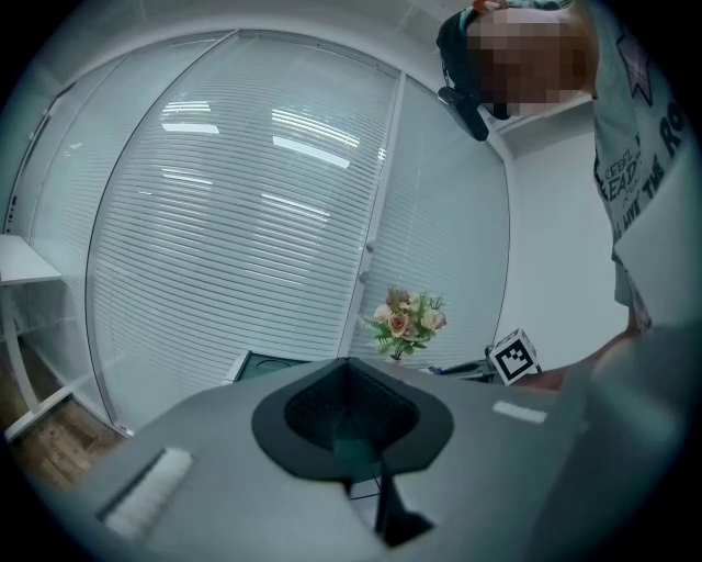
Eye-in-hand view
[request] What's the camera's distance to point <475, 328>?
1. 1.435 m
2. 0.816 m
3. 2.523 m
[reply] 2
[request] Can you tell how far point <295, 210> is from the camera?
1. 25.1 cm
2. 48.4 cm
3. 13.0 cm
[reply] 2
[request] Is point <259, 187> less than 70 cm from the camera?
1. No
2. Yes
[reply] 2
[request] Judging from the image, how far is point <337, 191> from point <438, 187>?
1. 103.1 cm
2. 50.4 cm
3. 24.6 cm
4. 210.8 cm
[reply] 2
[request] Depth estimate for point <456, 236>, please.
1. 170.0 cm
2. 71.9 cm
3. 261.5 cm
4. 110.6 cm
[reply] 2
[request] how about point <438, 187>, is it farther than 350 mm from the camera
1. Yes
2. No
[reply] 1
